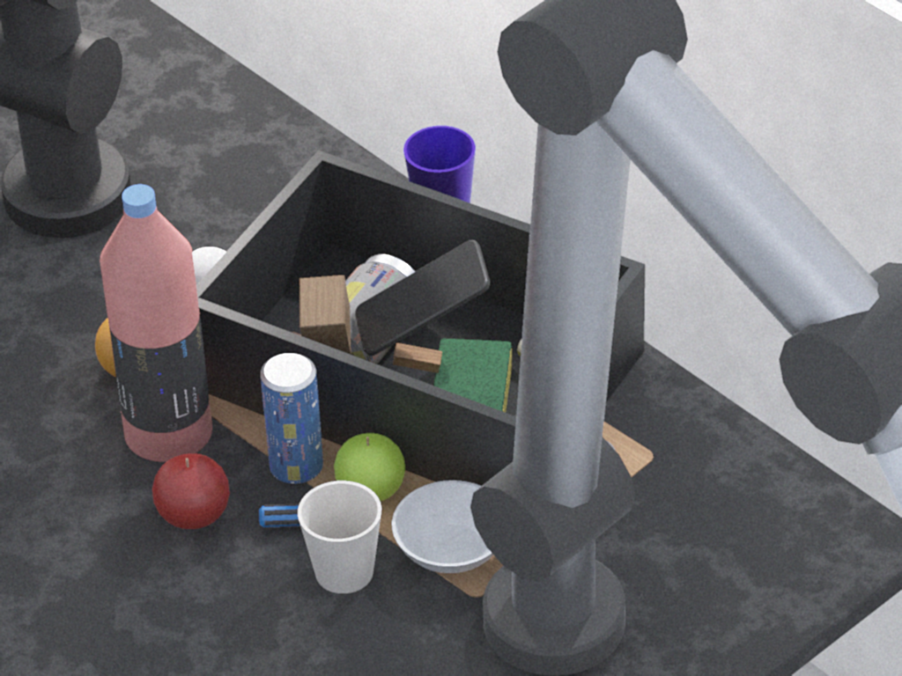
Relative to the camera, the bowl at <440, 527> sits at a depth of three hundred fifteen centimetres.
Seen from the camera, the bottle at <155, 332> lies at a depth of three hundred twelve centimetres.
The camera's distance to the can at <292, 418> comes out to three hundred fourteen centimetres.
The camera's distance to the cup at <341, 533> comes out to three hundred thirteen centimetres.
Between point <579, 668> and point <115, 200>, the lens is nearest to point <579, 668>.
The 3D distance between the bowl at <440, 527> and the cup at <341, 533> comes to ten centimetres.
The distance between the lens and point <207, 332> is three hundred twenty-four centimetres.
